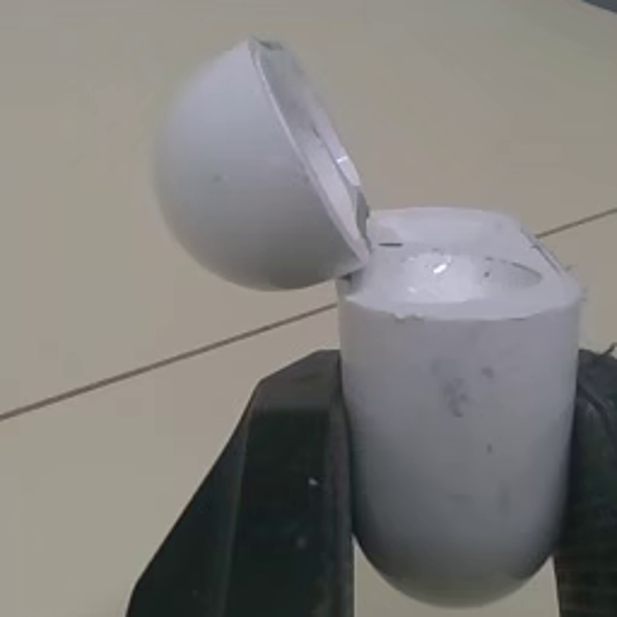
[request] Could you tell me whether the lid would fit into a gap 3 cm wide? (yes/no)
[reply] yes
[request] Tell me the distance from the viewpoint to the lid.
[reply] 7.4 cm
